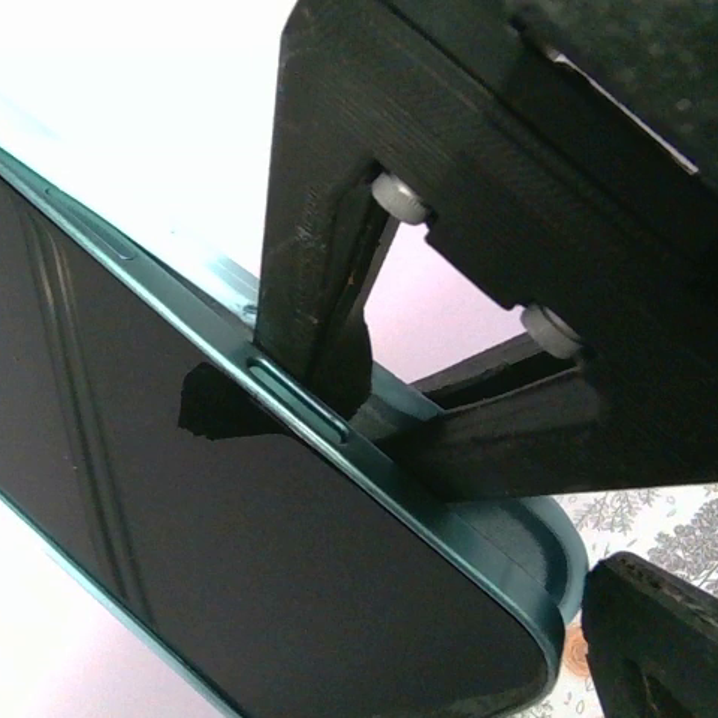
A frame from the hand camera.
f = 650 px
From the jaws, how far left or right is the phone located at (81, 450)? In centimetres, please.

3.7 cm to the left

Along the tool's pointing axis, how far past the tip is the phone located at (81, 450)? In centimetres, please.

3.1 cm

